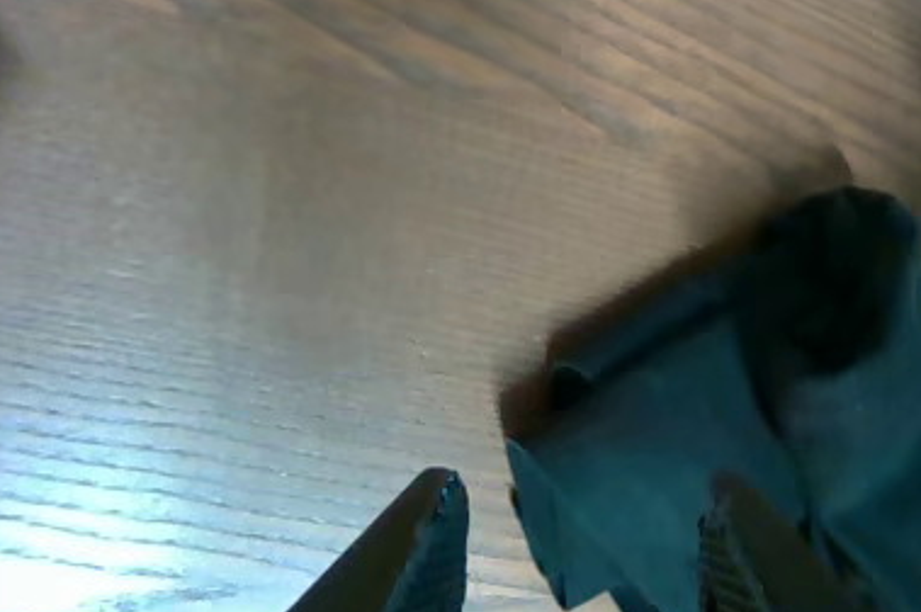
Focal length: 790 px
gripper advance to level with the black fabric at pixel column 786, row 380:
6 inches
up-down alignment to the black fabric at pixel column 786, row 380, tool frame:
down by 4 inches
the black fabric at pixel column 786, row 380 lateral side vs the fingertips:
right
